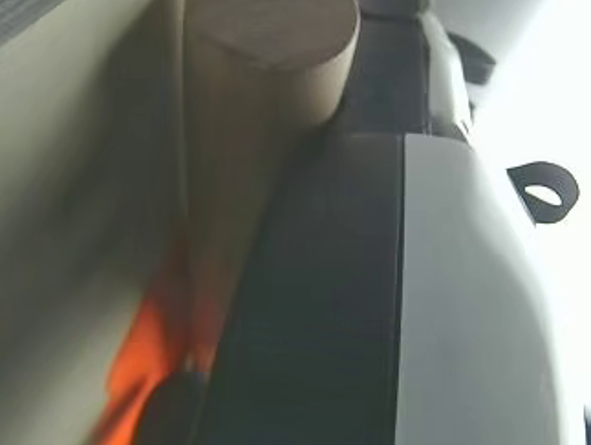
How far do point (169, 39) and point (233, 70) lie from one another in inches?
1.09

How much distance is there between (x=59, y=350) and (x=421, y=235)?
75 millimetres

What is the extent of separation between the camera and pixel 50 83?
0.232 feet

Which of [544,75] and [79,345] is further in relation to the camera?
[544,75]

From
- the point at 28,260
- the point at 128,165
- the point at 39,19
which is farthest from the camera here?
the point at 128,165

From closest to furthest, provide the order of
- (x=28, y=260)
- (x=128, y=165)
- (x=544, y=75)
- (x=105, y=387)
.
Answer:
1. (x=28, y=260)
2. (x=128, y=165)
3. (x=105, y=387)
4. (x=544, y=75)

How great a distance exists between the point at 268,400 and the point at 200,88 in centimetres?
4.5

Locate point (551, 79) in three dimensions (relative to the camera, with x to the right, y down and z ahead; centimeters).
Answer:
(14.5, -8.1, 33.0)

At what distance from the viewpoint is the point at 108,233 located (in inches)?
4.30

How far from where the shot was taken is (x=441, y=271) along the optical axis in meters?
0.064

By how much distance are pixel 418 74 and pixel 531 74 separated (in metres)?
0.270

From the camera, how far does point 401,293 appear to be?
63 mm

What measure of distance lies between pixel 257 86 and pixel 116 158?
0.033 m

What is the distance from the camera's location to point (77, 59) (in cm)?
7.4

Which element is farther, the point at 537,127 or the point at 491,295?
the point at 537,127

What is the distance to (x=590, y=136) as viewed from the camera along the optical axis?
350 mm

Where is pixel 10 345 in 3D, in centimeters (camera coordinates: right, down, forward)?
(-4.3, 1.8, 9.0)

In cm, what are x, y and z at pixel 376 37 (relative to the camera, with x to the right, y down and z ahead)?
(1.4, -3.2, 10.0)

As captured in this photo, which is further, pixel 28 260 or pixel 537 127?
pixel 537 127

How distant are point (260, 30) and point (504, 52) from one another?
285 mm

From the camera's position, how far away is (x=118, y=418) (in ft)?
0.571

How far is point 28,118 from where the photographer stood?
0.069 meters

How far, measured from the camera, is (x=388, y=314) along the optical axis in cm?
6.1
